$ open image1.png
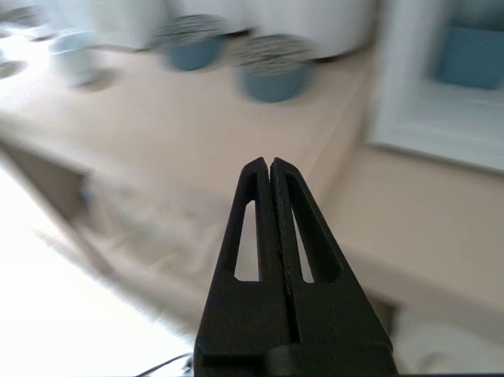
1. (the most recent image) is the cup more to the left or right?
left
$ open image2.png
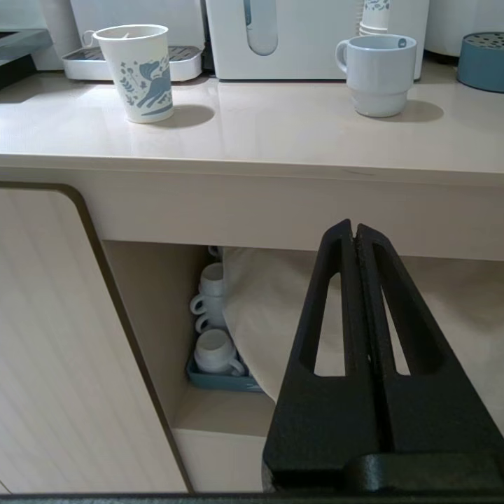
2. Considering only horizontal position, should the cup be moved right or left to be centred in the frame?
left
